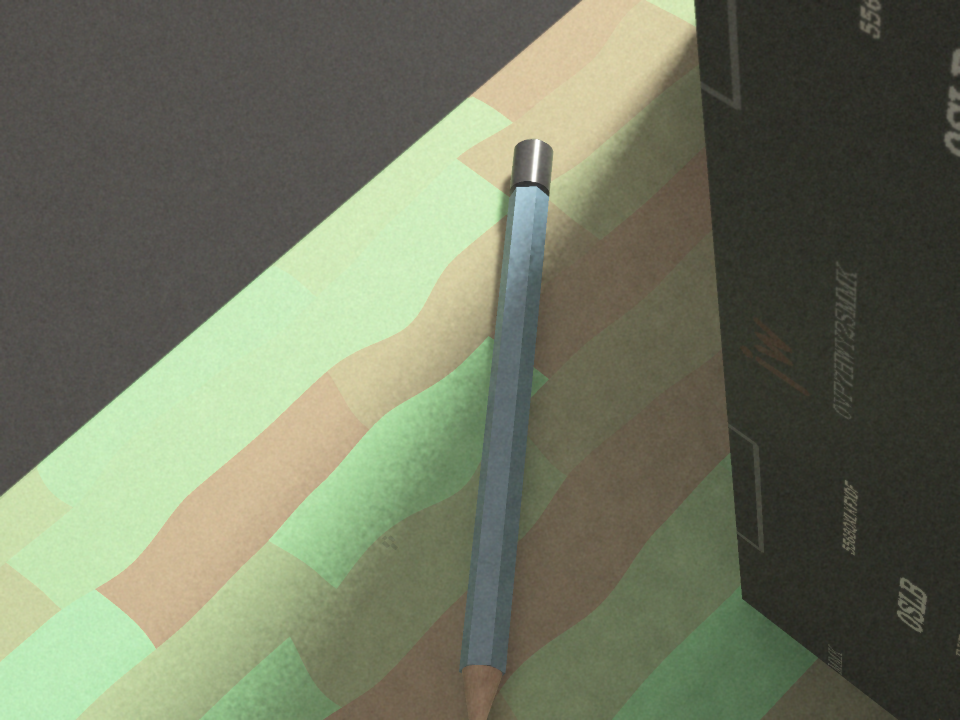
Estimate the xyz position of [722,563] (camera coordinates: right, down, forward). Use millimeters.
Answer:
(41, 35, 297)

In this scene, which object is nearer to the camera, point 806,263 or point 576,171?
point 806,263

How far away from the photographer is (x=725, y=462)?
307 millimetres

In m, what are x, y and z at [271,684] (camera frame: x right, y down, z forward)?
(-0.036, 0.055, 0.299)

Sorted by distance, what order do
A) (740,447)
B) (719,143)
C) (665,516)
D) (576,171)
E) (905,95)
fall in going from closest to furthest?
(905,95)
(719,143)
(740,447)
(665,516)
(576,171)

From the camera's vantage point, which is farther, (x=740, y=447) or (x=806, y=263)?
(x=740, y=447)

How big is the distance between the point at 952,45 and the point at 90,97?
1.269 metres

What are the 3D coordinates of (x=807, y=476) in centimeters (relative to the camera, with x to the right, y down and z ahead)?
(4.4, 1.6, 23.5)

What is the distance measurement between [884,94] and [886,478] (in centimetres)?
7.1

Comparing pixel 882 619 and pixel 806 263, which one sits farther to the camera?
pixel 882 619

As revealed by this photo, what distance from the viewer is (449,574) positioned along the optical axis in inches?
11.98

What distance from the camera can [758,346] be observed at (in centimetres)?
21.8

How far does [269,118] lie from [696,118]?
997 millimetres

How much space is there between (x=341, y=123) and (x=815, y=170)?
1.143 m

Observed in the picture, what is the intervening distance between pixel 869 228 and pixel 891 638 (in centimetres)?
9.6

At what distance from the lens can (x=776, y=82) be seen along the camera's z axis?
17.2cm

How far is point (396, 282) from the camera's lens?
0.339 m

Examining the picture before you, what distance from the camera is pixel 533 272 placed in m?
0.328

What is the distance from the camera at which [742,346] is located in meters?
0.221

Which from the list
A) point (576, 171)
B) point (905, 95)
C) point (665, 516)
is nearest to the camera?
point (905, 95)

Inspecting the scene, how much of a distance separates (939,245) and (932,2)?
32 millimetres

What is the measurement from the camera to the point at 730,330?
22.1cm

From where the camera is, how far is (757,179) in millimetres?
188
